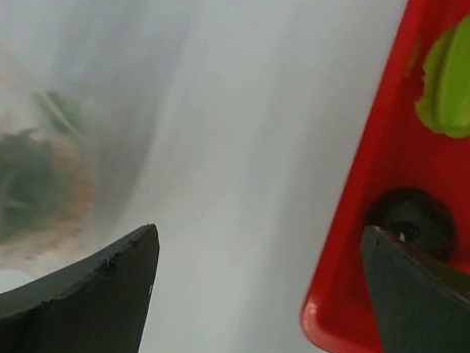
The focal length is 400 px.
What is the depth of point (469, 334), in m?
0.072
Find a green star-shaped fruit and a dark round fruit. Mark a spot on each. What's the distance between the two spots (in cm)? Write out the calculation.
Green star-shaped fruit: pixel (460, 73), depth ≈ 28.0 cm
Dark round fruit: pixel (411, 221), depth ≈ 28.6 cm
Gap in the image plane ≈ 11.1 cm
Depth gap = 28.6 − 28.0 = 0.6 cm
Total distance = √(gap in the image plane² + depth gap²) = √(11.1² + 0.6²) = 11.1 cm
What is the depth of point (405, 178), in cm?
33.0
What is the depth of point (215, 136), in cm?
40.1
